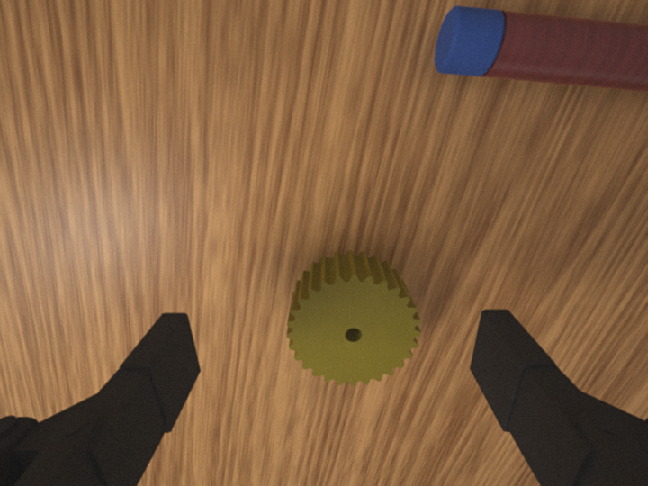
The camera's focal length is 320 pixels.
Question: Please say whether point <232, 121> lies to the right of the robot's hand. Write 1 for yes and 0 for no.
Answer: 0

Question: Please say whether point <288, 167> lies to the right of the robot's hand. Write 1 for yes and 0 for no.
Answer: 0

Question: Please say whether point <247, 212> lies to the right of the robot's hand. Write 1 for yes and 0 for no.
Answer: 0

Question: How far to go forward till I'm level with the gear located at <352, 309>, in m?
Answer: Looks like 0.014 metres.

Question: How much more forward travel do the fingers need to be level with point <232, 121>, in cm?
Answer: It's 3.8 centimetres.

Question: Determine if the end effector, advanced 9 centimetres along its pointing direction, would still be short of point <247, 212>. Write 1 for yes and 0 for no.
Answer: 0

